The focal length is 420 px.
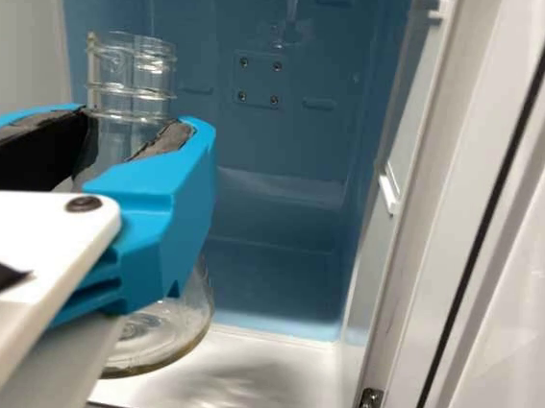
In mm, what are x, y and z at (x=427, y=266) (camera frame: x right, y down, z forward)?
(68, 28, 185)

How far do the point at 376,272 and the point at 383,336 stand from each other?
0.033 m

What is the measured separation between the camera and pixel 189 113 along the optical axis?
38.5 cm

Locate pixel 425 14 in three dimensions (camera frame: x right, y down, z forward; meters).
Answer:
(0.071, -0.088, 0.192)

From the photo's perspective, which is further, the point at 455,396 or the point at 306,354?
the point at 306,354

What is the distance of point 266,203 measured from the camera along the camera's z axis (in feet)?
1.344

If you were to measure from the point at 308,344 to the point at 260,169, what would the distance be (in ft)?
0.538

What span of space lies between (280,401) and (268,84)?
0.248 metres

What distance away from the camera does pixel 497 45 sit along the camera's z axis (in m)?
0.145

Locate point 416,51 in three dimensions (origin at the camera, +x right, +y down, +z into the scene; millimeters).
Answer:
(70, -74, 200)

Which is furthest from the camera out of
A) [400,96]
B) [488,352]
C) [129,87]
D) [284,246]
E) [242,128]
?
[284,246]

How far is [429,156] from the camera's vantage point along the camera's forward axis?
178mm

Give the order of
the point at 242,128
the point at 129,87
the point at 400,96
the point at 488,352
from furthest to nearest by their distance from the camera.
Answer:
the point at 242,128, the point at 400,96, the point at 488,352, the point at 129,87

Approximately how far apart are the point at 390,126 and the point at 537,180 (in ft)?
0.363

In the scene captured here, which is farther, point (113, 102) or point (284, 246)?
point (284, 246)

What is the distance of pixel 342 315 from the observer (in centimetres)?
32.2

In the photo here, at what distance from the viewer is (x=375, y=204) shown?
24.3cm

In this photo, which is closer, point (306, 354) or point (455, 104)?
point (455, 104)

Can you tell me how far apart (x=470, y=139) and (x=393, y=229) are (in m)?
0.056

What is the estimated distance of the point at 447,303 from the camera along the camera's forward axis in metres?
0.170

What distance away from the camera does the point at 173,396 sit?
0.274 m

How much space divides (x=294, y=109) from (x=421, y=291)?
0.222m

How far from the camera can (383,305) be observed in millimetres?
210
